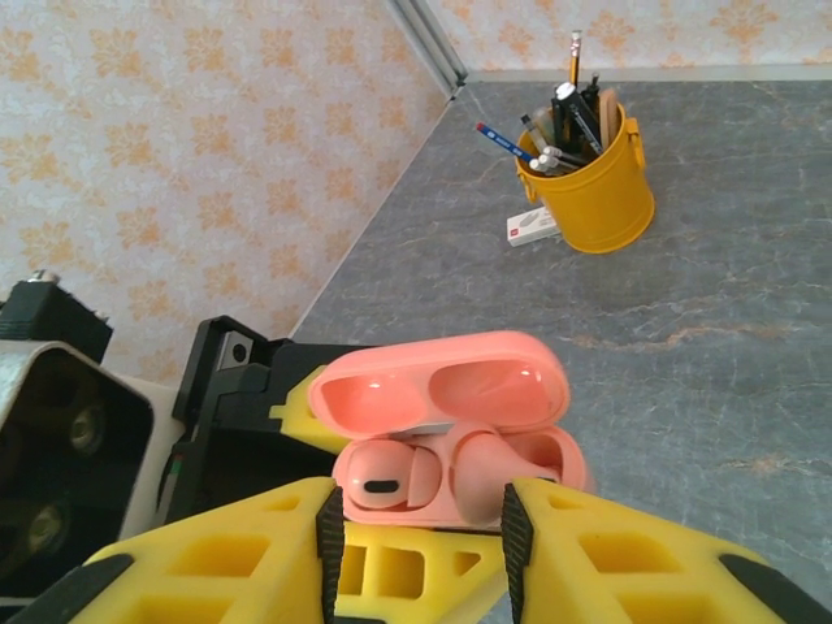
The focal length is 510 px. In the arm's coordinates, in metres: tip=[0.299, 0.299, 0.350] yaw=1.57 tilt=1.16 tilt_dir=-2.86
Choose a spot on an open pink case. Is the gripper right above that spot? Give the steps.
Open pink case: pixel (442, 390)
Going straight down, the gripper lands at: (470, 518)
Error right in the picture ≈ 0.001 m
Error up in the picture ≈ 0.024 m
Picture right, in the arm's axes = (cos(yaw), sin(yaw)) = (cos(1.57), sin(1.57)) = (0.001, 1.000)
Picture up, in the arm's axes = (-sin(yaw), cos(yaw)) = (-1.000, 0.001)
Move = error right · picture right + error up · picture up = 0.001 · (0.001, 1.000) + 0.024 · (-1.000, 0.001) = (-0.024, 0.001) m
Target = tip + move = (0.299, 0.299) + (-0.024, 0.001) = (0.275, 0.300) m
Distance to move = √((-0.024)² + 0.001²) = 0.024 m
Lined up (within 0.02 m)? 0.024 ≥ 0.02, so no
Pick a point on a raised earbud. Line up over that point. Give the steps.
Raised earbud: pixel (377, 475)
Going straight down, the gripper lands at: (470, 518)
Error right in the picture ≈ -0.017 m
Error up in the picture ≈ 0.009 m
Picture right, in the arm's axes = (cos(yaw), sin(yaw)) = (cos(1.57), sin(1.57)) = (0.001, 1.000)
Picture up, in the arm's axes = (-sin(yaw), cos(yaw)) = (-1.000, 0.001)
Move = error right · picture right + error up · picture up = -0.017 · (0.001, 1.000) + 0.009 · (-1.000, 0.001) = (-0.009, -0.017) m
Target = tip + move = (0.299, 0.299) + (-0.009, -0.017) = (0.290, 0.282) m
Distance to move = √((-0.009)² + (-0.017)²) = 0.019 m
Already lined up (within 0.02 m)? 0.019 < 0.02, so yes
